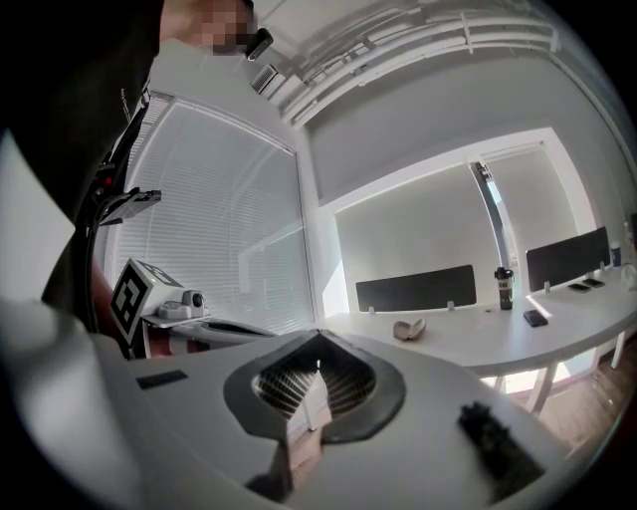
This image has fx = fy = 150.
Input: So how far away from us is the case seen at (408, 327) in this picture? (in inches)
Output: 25.4 inches
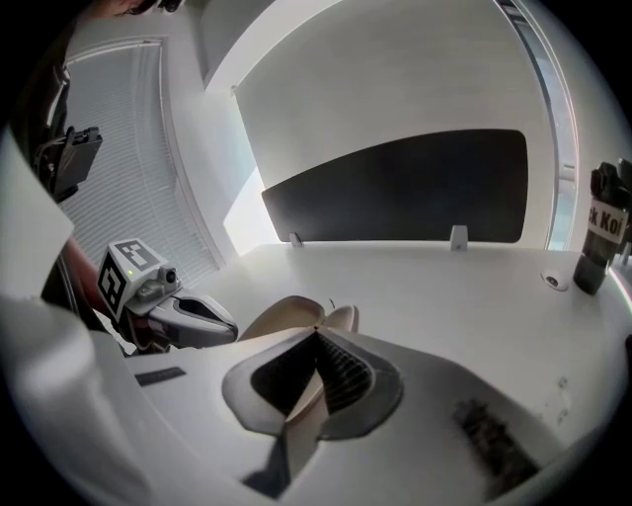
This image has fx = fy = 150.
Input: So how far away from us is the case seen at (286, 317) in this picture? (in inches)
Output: 9.3 inches
